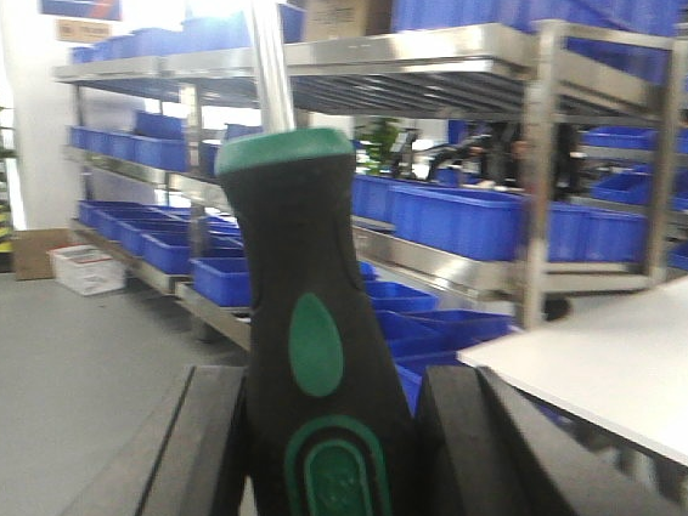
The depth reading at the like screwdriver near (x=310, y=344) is 10 centimeters.
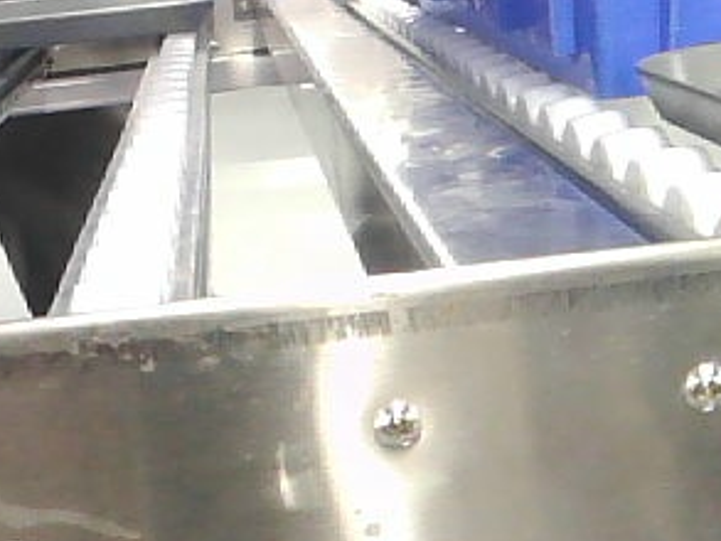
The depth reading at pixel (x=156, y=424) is 21 centimeters.
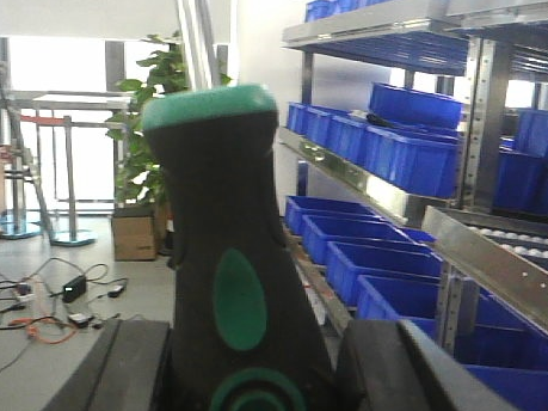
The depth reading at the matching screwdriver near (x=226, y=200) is 10 centimeters.
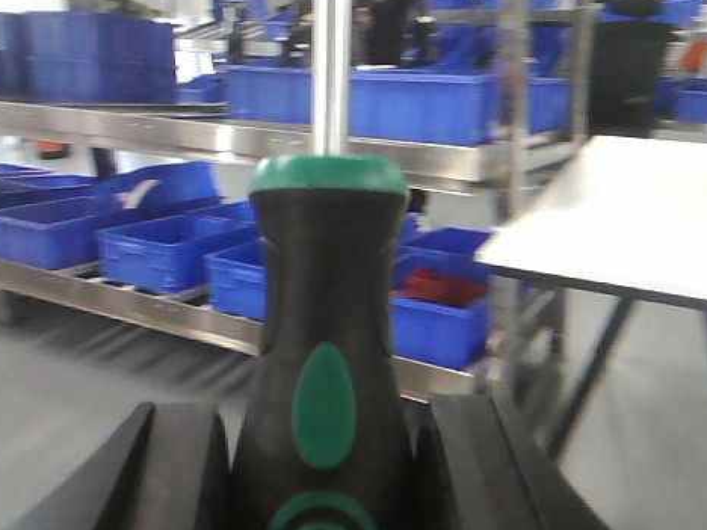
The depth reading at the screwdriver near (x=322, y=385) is 10 centimeters.
